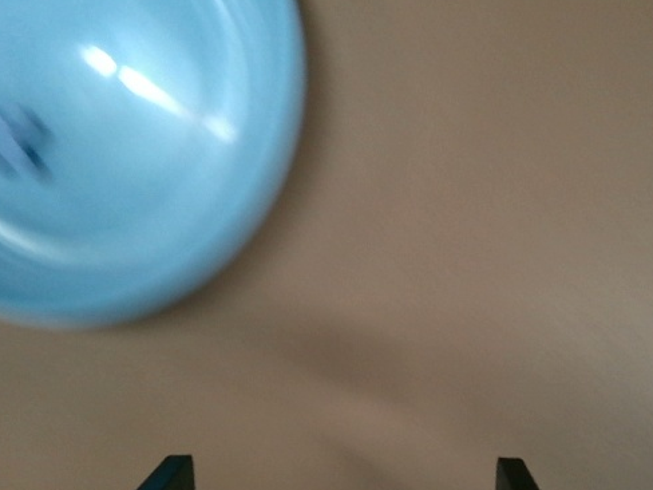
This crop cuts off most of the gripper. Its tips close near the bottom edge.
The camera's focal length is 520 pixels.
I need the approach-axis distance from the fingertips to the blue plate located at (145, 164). Something like 0.063 m.
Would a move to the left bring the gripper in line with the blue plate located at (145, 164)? yep
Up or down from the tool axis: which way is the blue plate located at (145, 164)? The gripper should go up.
